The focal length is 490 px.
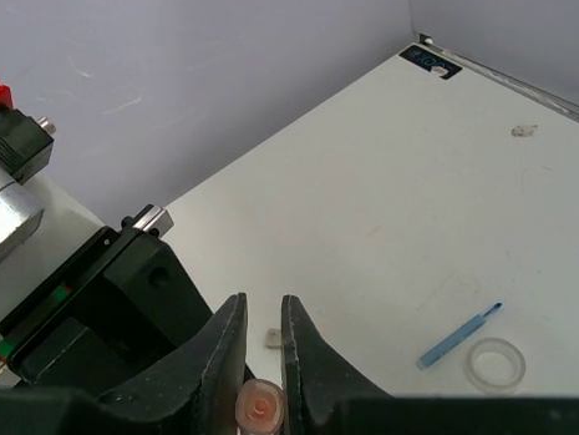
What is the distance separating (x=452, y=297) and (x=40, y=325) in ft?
1.415

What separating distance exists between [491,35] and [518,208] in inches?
12.21

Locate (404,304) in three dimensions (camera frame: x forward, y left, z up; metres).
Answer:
(0.506, -0.120, -0.091)

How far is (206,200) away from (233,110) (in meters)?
0.164

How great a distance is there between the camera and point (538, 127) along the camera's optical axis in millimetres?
597

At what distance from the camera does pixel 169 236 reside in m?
0.666

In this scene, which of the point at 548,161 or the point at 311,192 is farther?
the point at 311,192

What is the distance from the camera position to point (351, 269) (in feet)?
1.807

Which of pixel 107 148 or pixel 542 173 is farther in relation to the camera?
pixel 107 148

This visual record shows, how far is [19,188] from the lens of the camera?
0.123m

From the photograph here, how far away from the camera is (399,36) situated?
857 millimetres

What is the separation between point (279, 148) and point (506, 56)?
13.85 inches

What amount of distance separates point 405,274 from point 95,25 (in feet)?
1.532

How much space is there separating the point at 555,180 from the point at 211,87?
472 millimetres

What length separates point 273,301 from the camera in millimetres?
555

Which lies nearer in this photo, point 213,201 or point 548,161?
point 548,161

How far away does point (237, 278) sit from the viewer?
58.9cm

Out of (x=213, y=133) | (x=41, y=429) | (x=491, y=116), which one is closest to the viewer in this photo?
(x=41, y=429)

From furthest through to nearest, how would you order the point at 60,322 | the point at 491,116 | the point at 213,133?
the point at 213,133 > the point at 491,116 > the point at 60,322

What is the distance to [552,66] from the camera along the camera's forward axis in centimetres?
65.9

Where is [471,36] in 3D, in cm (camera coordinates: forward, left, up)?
(74.9, -27.2, 27.0)

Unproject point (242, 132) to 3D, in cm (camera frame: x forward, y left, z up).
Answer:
(79.7, 7.6, 13.5)

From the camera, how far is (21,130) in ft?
0.388
